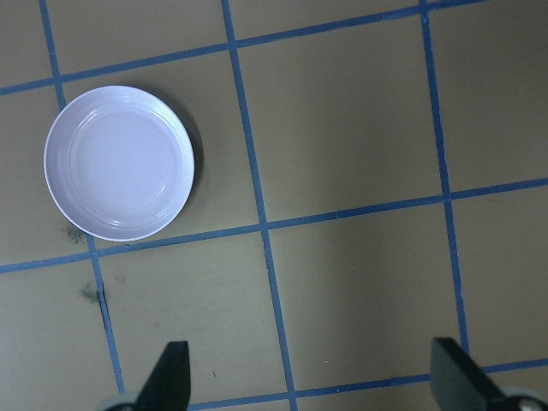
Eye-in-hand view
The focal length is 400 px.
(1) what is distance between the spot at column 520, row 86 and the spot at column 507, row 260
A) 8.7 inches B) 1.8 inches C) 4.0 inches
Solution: A) 8.7 inches
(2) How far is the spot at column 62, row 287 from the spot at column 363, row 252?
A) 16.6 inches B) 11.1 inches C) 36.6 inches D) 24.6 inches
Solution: A) 16.6 inches
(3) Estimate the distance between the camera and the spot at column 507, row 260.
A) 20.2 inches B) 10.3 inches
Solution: A) 20.2 inches
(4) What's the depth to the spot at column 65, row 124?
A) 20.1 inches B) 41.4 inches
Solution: A) 20.1 inches
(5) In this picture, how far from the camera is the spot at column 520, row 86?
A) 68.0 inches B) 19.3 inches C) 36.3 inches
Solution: B) 19.3 inches
